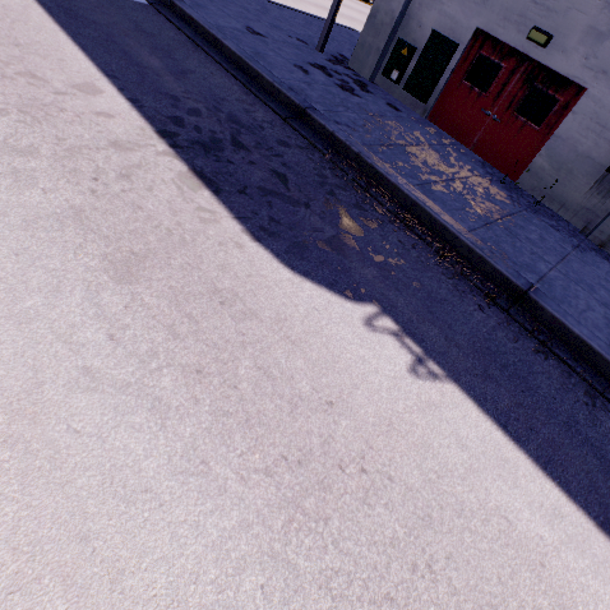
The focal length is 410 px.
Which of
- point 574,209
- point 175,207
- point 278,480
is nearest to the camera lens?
point 278,480

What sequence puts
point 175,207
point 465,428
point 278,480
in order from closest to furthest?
point 278,480, point 465,428, point 175,207

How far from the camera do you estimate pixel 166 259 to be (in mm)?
3845

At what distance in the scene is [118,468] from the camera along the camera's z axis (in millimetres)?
2586

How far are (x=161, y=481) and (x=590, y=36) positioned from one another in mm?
10530

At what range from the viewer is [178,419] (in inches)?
114

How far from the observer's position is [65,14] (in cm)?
684

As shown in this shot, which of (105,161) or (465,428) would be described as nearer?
(465,428)

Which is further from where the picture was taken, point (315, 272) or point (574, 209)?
point (574, 209)

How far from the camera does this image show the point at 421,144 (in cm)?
859

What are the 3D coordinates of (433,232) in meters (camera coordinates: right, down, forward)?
(2.02, -1.15, 6.16)

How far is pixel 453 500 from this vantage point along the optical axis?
3.21 metres

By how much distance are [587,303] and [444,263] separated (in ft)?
8.04

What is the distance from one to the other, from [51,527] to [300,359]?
192cm

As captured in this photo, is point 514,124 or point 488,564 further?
point 514,124

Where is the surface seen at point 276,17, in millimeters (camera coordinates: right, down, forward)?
(-900, -9208, 12294)

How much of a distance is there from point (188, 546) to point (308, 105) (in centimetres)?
720

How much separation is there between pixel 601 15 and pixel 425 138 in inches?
160

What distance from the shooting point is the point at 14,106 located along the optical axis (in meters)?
4.58

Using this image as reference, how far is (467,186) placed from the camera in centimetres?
776

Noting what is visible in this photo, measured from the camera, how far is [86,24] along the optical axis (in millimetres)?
6866

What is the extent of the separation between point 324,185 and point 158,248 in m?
3.00

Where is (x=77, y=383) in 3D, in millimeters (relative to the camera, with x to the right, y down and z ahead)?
(-1452, 485, 2831)
